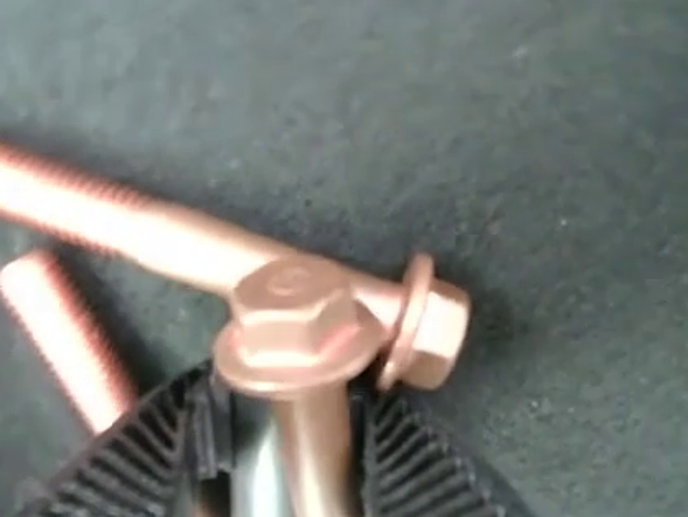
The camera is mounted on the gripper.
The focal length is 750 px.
How far into the scene is the copper bolt at column 296, row 342, counting from the camera? Give it in inches. -> 3.9 inches
Compute the depth of point column 231, row 374 in camera coordinates. Give it in inches. -> 3.9 inches
Quick one: depth of point column 266, row 407? Give it in inches. -> 4.4 inches
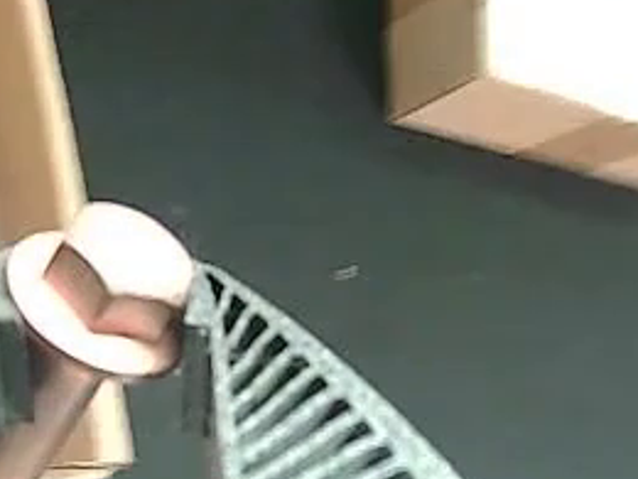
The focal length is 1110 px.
How far into the scene is point column 72, row 92, counting from the camera? Give it in inches. -> 12.9 inches
Compute the depth of point column 545, row 291 in camera coordinates. Give it in inches. -> 16.7 inches
Quick one: depth of point column 195, row 229? Give it in inches. -> 13.5 inches
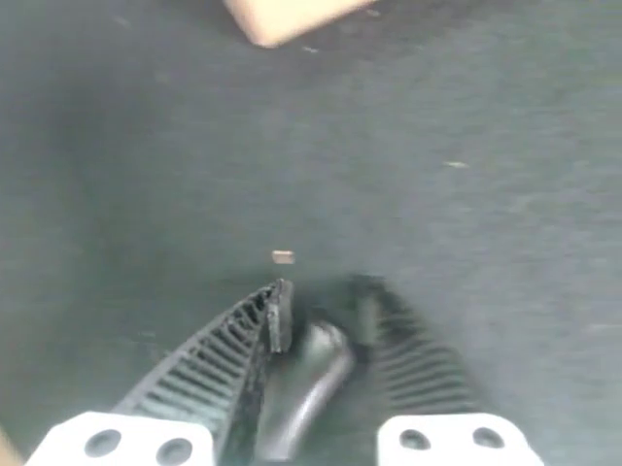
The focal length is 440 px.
How far into the scene is point column 131, row 174, counting from the camera? Give it in inches. -> 5.7 inches
Compute the depth of point column 414, row 431 in camera coordinates. Give it in inches. -> 3.0 inches
Quick one: depth of point column 525, row 115? Give it in inches. -> 4.9 inches
